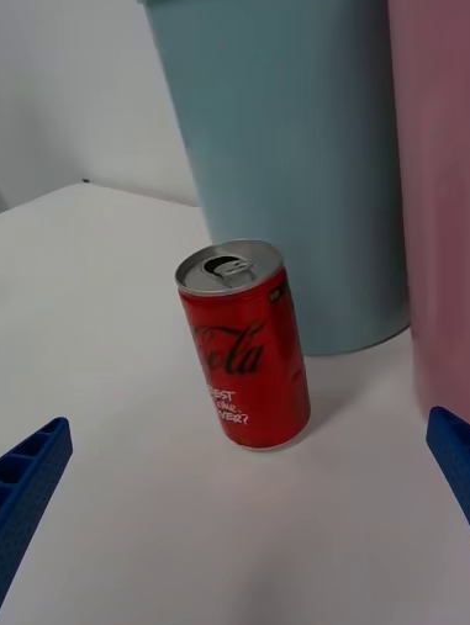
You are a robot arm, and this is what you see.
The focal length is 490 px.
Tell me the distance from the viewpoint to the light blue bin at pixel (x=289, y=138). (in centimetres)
24.1 centimetres

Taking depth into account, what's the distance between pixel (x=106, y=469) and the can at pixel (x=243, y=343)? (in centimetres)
12.1 centimetres

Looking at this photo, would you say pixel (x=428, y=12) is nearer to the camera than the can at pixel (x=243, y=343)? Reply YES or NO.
YES

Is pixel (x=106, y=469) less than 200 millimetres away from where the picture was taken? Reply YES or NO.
NO

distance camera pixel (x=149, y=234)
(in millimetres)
568 millimetres

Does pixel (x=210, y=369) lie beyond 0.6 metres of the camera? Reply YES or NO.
NO

